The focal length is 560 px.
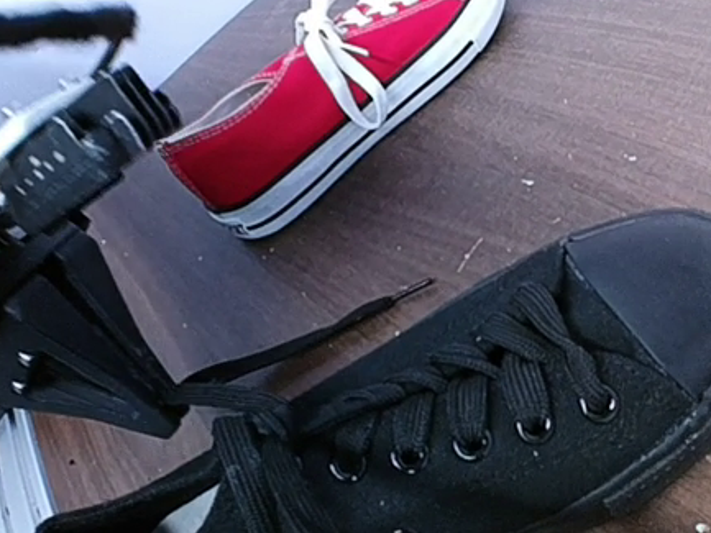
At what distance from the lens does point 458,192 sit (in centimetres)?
25.5

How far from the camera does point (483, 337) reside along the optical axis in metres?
0.149

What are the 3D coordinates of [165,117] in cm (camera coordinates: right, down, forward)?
(-5.2, -4.2, 14.4)

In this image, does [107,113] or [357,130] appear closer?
[107,113]

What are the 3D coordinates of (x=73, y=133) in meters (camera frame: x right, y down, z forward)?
(-0.069, -0.034, 0.123)

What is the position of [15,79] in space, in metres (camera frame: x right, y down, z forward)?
(-0.381, -0.219, 0.526)

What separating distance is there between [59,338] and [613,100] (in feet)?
0.837

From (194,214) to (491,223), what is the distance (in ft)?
0.696

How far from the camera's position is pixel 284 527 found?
12.2 centimetres

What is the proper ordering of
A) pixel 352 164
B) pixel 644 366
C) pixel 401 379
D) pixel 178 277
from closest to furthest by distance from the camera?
1. pixel 644 366
2. pixel 401 379
3. pixel 352 164
4. pixel 178 277

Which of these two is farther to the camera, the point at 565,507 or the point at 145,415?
the point at 145,415

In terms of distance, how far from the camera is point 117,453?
26.8 centimetres

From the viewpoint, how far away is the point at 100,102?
12.6cm

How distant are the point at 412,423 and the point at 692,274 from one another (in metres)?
0.087

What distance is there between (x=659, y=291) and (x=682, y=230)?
23 millimetres

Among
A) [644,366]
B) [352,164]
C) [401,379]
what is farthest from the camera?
[352,164]

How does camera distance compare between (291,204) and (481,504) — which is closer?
(481,504)

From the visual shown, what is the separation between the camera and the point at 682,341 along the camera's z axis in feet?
0.408

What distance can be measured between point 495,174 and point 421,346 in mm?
117

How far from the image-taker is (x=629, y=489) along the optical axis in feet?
0.399

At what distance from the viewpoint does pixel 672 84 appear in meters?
0.228

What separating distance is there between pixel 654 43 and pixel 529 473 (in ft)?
0.789

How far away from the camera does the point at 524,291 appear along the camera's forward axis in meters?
0.154
